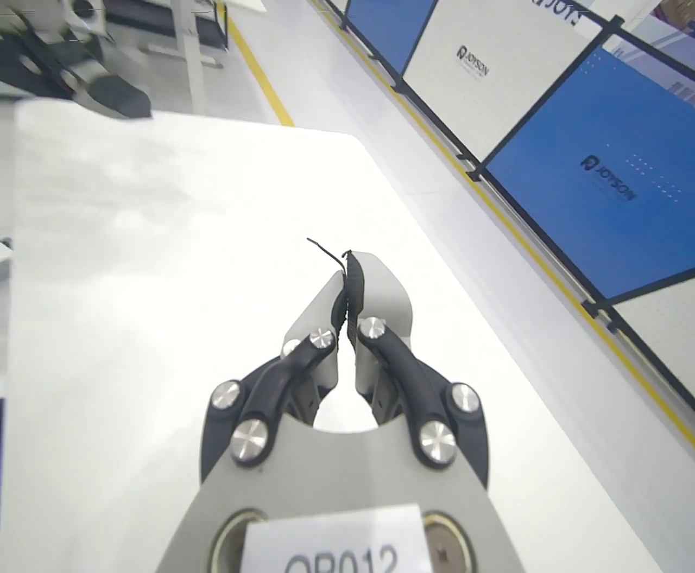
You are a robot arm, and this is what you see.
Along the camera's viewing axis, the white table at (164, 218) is 13.0 in out.
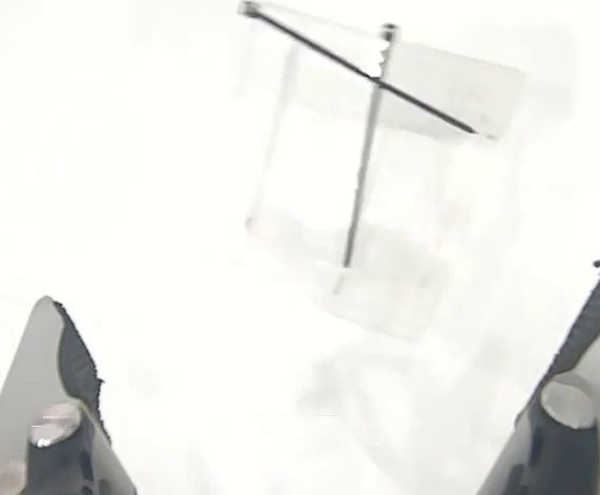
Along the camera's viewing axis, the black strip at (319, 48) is 7.9 in out.
